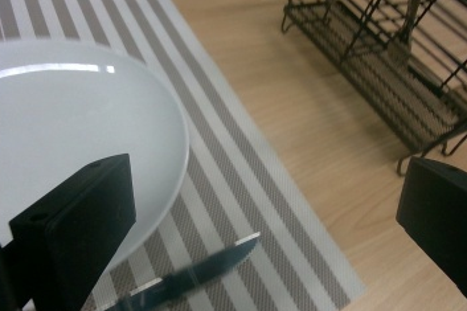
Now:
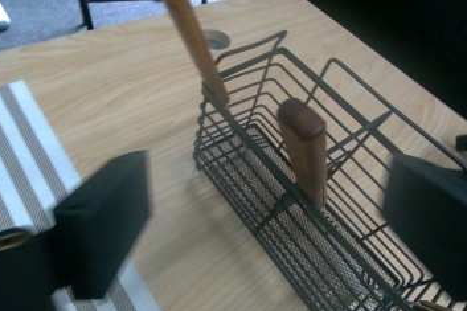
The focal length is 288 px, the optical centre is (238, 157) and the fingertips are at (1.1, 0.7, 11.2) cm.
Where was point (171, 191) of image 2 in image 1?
[258, 41]
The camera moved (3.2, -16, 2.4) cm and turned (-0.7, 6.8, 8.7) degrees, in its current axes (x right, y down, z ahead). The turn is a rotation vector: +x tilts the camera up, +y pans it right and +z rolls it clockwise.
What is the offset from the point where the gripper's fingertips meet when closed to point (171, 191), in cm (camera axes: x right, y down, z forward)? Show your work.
Same point in image 1: (258, 41)
Lens distortion: small
With the camera's turn undone = (258, 41) rotated by (0.7, -6.8, -8.7) degrees = (206, 38)
Parallax in y = 38 - 191 = -153 px
Pixels from centre = 38 - 157 = -119 px
Depth = (focal length * move down - pixels from centre * move ahead) / parallax = (288 * (-16) - (-119) * 2.4) / (-153) = (-4608 - (-285.6)) / (-153) = -4322.4 / (-153) = 28.3 cm
Right of the camera = (x - centre x) * depth / focal length = (171 - 238) * 28.3 / 288 = -6.6 cm
Down from the camera = (y - centre y) * depth / focal length = (191 - 157) * 28.3 / 288 = 3.3 cm
Offset = (right, down, depth) - fingertips = (-6.6, 3.3, 28.3) - (1.1, 0.7, 11.2) = (-7.7, 2.6, 17.1) cm
Between the fingers? no
